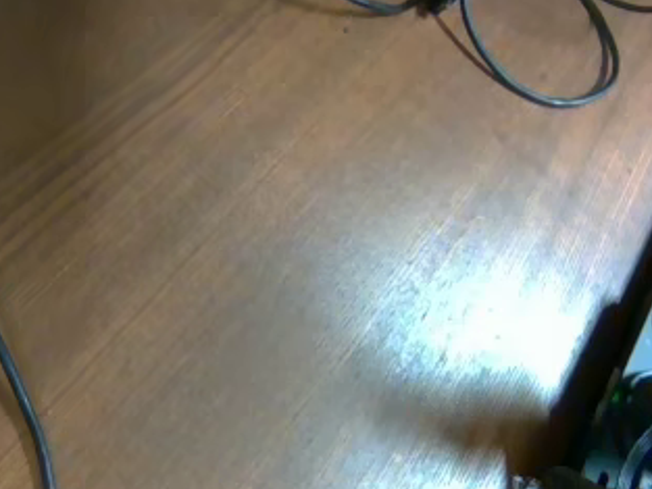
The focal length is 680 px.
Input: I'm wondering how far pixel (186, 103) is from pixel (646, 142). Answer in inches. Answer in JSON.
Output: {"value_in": 15.0}
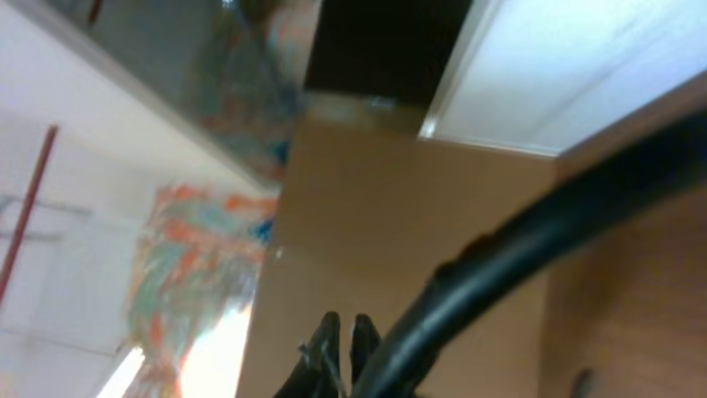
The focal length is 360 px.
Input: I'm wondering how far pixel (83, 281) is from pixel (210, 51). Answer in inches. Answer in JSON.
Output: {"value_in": 64.2}
